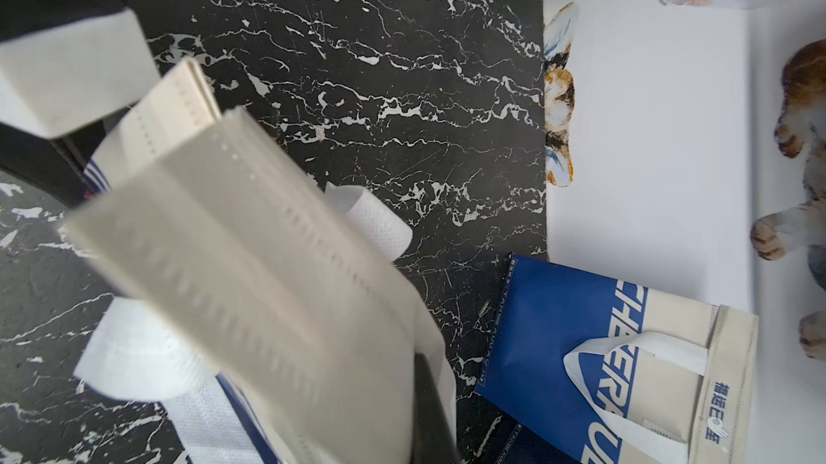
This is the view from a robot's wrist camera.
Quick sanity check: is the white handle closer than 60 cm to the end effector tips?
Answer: Yes.
